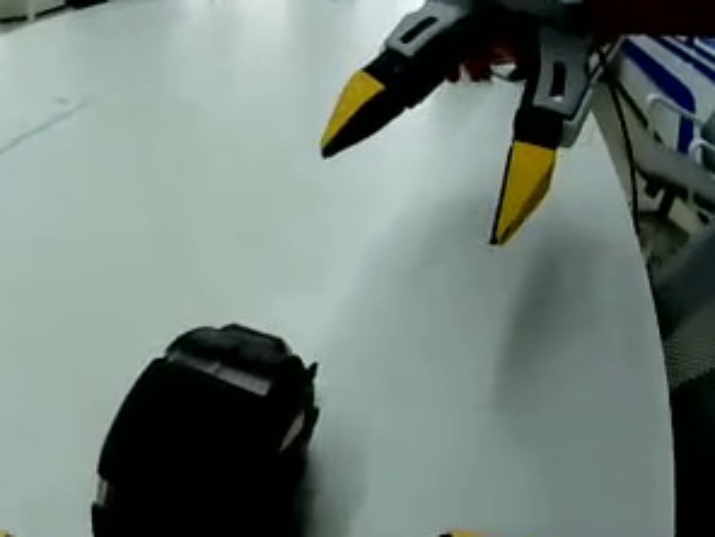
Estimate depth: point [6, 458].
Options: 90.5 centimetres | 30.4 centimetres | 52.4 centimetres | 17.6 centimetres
17.6 centimetres

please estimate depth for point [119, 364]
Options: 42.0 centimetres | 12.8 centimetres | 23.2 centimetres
23.2 centimetres

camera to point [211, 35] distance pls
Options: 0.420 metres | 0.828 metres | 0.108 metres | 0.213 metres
0.828 metres

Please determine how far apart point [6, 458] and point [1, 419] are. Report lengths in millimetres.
24 millimetres

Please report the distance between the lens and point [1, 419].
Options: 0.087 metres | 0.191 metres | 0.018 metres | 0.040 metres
0.191 metres

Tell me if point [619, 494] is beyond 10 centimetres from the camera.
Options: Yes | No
Yes

